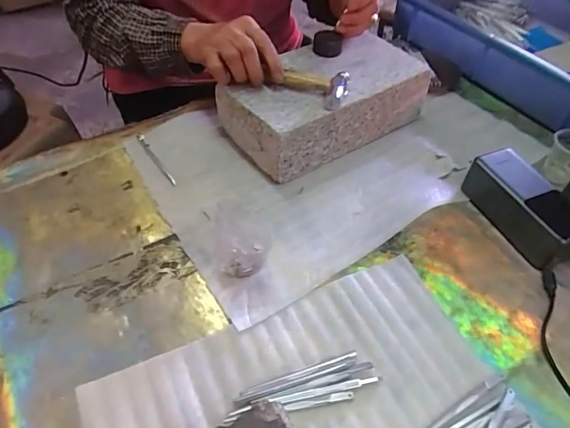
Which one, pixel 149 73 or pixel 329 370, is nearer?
pixel 329 370

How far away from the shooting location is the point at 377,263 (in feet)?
1.383

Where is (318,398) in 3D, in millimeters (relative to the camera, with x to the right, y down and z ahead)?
(27, 148, 326)

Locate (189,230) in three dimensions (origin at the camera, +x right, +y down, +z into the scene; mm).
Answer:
(-102, 18, 432)

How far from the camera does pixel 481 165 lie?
1.503 ft

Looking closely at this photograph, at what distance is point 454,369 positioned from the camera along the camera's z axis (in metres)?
0.346

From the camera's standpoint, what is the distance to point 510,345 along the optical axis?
363 mm

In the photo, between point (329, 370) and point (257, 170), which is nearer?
point (329, 370)

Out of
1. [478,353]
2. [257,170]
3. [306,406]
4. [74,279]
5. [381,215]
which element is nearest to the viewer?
[306,406]

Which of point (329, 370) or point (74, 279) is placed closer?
point (329, 370)

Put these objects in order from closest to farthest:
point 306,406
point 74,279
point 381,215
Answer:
point 306,406, point 74,279, point 381,215

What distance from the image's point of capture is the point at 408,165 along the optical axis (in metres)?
0.509

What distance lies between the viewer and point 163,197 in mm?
470

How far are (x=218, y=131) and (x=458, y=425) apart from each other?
42.8 centimetres

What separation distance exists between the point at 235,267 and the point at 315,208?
122 mm

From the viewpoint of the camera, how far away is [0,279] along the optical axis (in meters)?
0.394

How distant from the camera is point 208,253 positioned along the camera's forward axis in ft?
1.364

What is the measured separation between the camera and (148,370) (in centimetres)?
33.7

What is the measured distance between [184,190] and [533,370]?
391mm

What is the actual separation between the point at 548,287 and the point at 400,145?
239 mm

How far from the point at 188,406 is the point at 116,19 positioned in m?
0.511

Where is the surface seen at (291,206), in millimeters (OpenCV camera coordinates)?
(7, -8, 468)

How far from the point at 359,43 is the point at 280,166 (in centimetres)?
23.0
